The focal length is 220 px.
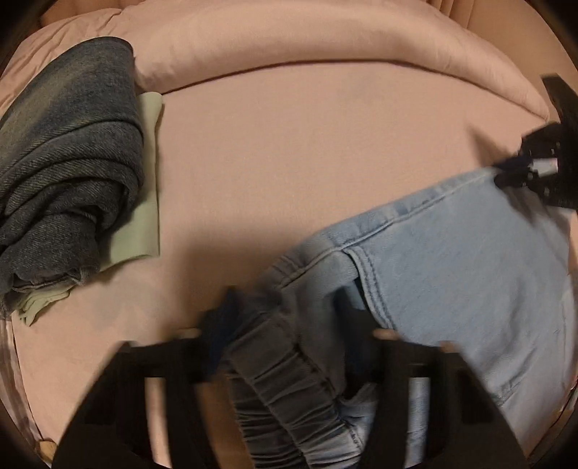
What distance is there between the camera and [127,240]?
0.094 metres

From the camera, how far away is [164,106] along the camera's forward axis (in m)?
0.156

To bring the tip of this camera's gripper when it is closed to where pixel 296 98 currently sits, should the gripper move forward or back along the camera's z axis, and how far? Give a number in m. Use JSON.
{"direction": "forward", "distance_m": 0.027}

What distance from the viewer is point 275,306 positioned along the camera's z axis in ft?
0.317

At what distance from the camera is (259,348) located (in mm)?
89

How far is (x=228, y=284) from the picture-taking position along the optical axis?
10.3 centimetres

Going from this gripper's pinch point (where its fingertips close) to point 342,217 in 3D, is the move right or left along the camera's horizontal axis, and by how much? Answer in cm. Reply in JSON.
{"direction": "right", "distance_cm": 2.8}

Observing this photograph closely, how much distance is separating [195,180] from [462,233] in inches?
6.89

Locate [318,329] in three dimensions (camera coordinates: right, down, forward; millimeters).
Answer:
(13, 42, 93)

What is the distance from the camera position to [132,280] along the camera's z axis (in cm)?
10.1

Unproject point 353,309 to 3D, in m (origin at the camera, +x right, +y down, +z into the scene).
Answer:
(0.027, 0.031, 0.089)

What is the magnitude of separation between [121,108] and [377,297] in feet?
0.532

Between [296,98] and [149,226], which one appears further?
[296,98]

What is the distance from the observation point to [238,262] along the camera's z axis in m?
0.107

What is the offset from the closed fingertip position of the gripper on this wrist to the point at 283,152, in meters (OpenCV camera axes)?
(-0.004, -0.088, 0.003)

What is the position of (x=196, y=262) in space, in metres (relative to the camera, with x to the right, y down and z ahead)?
(-0.048, 0.013, 0.106)

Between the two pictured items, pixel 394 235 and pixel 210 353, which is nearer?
pixel 210 353

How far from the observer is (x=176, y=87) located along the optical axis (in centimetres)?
15.8

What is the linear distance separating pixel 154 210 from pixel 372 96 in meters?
0.198

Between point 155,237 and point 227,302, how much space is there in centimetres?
5.6

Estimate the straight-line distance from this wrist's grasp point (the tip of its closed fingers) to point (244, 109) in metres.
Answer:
0.141

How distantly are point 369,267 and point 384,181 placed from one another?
58 mm

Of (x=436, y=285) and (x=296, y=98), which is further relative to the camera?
(x=296, y=98)

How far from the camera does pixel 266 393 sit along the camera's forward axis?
0.080m

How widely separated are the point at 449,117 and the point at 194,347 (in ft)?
0.912

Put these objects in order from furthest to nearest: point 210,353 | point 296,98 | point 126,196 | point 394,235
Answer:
point 296,98 → point 394,235 → point 126,196 → point 210,353

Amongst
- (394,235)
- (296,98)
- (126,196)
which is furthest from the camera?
(296,98)
